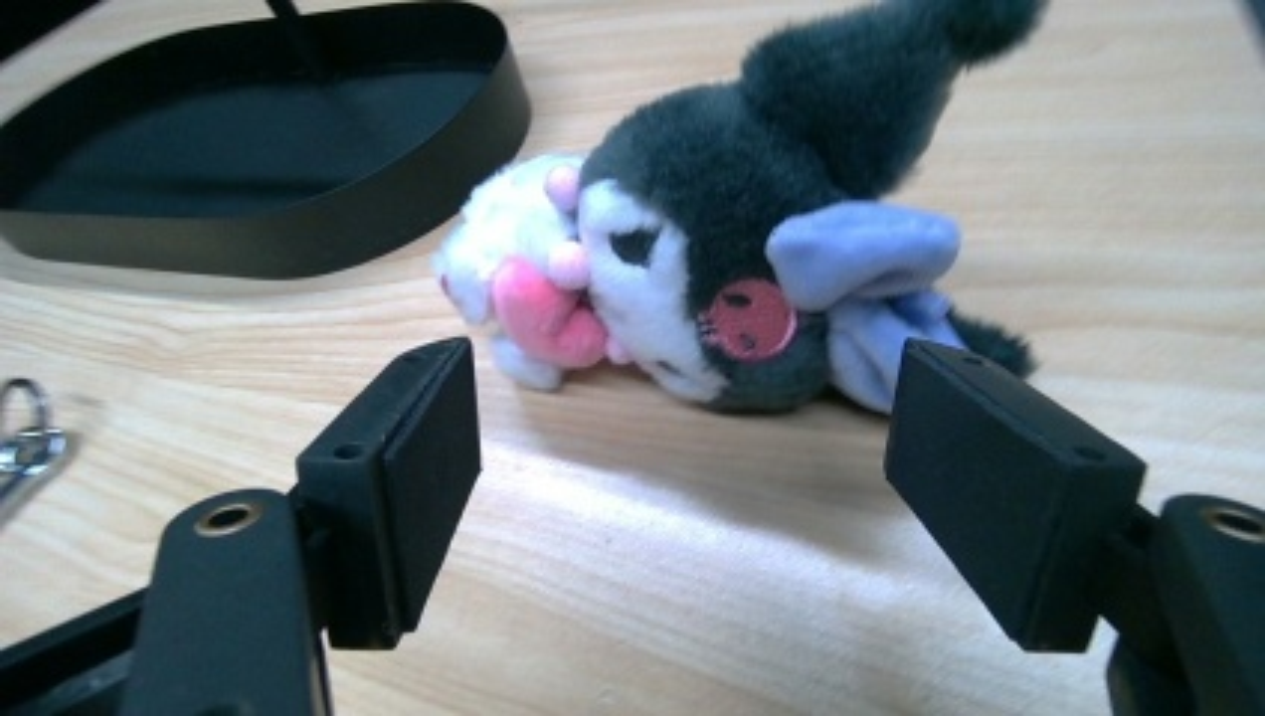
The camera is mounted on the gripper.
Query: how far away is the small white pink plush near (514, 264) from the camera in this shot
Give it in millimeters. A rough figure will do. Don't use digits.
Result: one hundred forty-nine millimetres
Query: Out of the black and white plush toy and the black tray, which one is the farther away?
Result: the black tray
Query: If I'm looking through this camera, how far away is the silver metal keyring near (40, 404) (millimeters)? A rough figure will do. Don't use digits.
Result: two hundred eight millimetres
